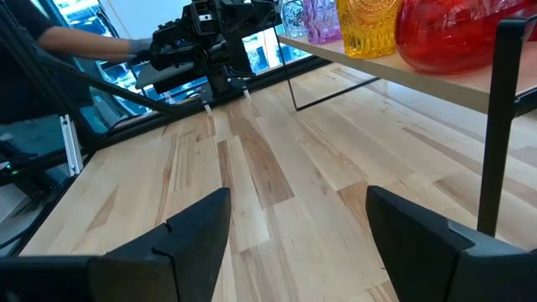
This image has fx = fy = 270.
(1) Please check if the fingers are aligned to the red vase seen at (445, 28) within 4.3 centimeters. Return a boolean.
Solution: false
(2) To line the tool tip up with the tall pink-purple vase seen at (321, 20), do you move up or down in the image?
Solution: up
(3) fingertips to the red vase seen at (445, 28), forward component along the tool axis only?
Solution: approximately 6.4 centimeters
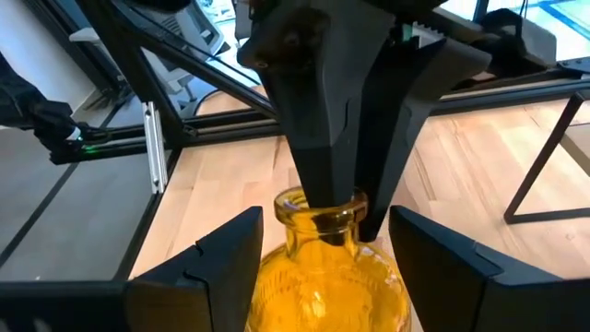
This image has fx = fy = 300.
(4) To line the tool tip up with the amber vase, do you move up or down in the image?
Solution: down
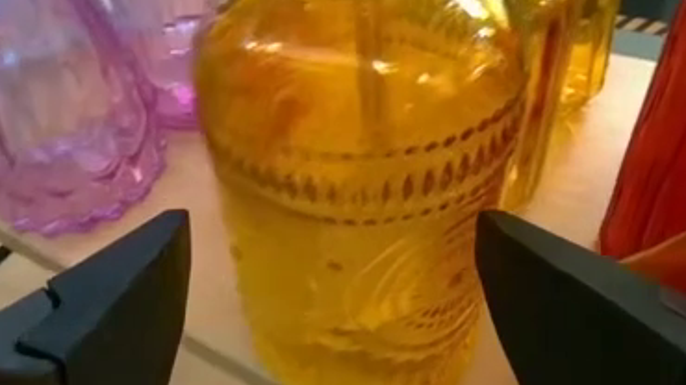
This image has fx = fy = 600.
(5) To line the tool tip up with the amber vase seen at (362, 80), do you move up or down in the image?
Solution: up
